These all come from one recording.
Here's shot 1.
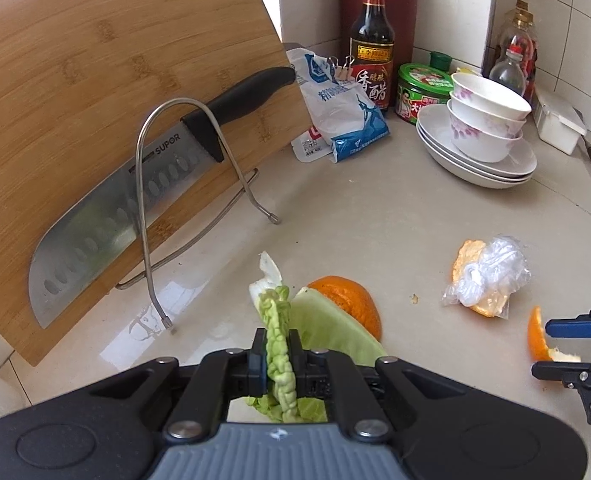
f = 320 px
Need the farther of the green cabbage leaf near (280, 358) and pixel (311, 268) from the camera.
Pixel (311, 268).
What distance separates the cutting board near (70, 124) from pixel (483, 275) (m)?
0.320 m.
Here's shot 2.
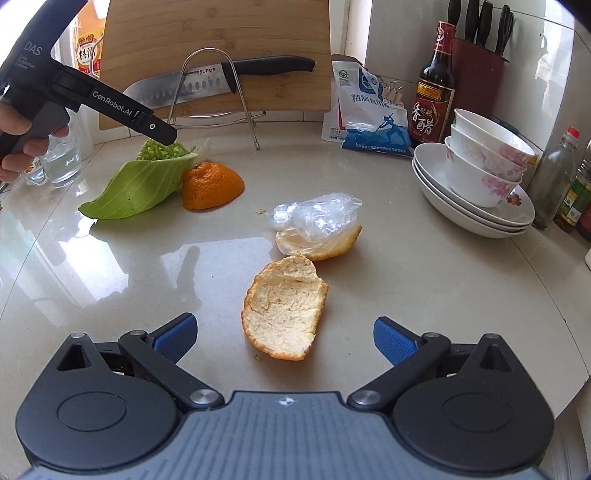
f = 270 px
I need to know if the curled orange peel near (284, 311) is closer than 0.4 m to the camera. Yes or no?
Yes.
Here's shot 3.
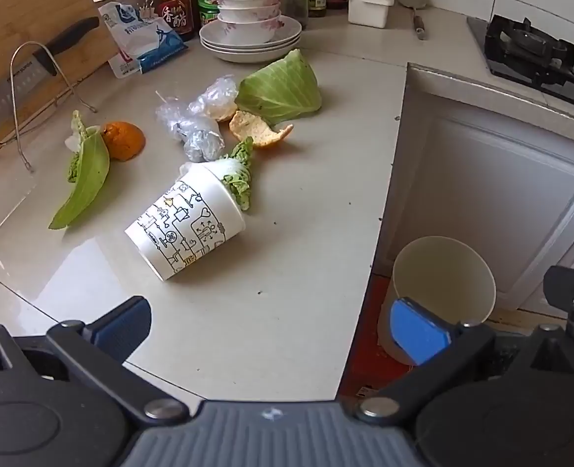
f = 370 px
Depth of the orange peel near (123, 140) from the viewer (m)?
0.402 m.
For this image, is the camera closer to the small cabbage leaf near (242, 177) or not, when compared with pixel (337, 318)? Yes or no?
No.
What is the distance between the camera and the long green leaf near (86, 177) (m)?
0.336 m.
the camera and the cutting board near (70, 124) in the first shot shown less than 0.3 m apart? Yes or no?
Yes.
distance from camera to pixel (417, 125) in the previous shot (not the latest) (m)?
0.395 m.
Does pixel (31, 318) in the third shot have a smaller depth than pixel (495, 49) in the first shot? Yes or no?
Yes.
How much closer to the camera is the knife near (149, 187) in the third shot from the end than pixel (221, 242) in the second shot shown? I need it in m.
0.036 m.
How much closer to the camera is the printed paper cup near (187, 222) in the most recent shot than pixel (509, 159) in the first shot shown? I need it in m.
0.082 m.
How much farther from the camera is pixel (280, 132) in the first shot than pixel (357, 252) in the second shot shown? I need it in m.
0.067 m.
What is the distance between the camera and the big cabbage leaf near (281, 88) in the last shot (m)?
0.436 m.
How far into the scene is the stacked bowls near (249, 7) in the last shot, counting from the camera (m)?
0.501 m.
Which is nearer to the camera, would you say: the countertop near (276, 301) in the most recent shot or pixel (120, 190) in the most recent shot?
The countertop near (276, 301) in the most recent shot.
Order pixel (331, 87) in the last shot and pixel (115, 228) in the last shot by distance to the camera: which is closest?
Pixel (115, 228) in the last shot.
